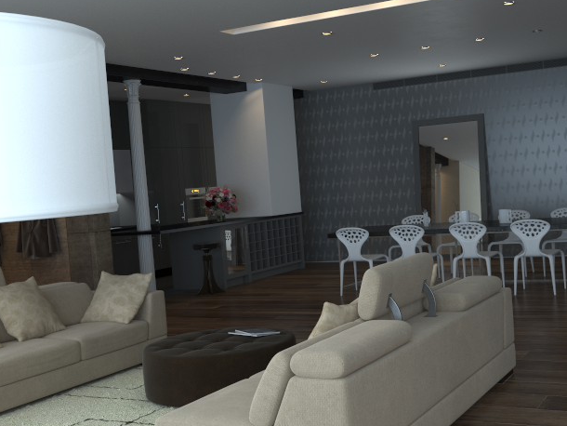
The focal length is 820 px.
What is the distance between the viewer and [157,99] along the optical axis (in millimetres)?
14034

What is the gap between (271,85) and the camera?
42.6ft

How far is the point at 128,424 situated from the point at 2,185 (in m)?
3.84

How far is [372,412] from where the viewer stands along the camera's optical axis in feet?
11.5

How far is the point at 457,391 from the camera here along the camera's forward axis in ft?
14.6

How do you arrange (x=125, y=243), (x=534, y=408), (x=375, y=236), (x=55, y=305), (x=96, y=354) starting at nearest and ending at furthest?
1. (x=534, y=408)
2. (x=96, y=354)
3. (x=55, y=305)
4. (x=375, y=236)
5. (x=125, y=243)

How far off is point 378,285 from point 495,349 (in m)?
1.46

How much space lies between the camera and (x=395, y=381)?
3730 mm

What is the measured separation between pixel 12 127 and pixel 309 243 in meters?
13.1

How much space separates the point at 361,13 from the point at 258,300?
388cm

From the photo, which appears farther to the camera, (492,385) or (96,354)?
(96,354)

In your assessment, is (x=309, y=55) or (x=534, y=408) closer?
(x=534, y=408)

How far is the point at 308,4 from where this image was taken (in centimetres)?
741

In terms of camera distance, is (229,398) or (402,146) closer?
(229,398)

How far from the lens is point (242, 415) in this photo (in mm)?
3669

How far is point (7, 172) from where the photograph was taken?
1489 mm

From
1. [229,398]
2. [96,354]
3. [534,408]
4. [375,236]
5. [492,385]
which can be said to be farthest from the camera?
[375,236]

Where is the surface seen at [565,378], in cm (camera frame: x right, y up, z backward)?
(184, -108, -527)

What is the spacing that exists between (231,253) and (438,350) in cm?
781

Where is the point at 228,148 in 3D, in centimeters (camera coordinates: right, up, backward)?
(-87, 102, -1312)

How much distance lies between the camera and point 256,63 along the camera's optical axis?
10781 mm

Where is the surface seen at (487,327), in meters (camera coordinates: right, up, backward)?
(1.25, -0.70, -4.98)

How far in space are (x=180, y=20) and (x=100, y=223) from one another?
2828 millimetres
